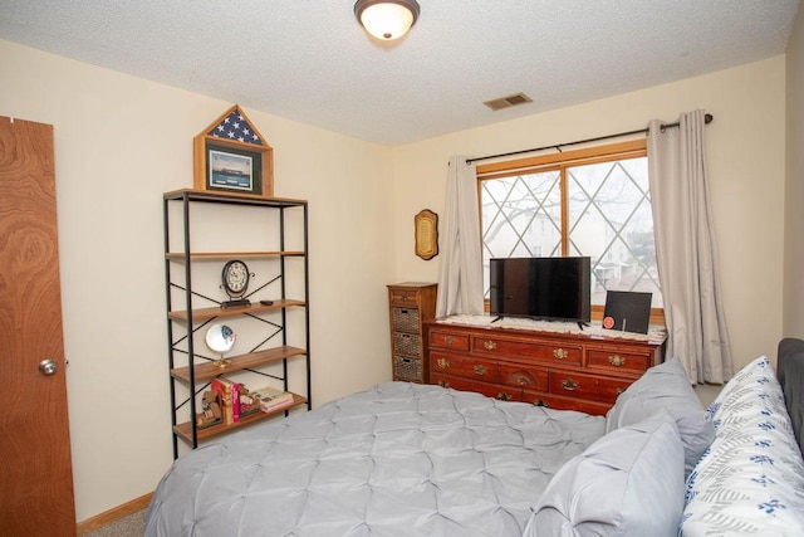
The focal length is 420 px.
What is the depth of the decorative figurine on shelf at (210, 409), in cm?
262.5
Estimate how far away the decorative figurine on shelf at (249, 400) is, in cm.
273.0
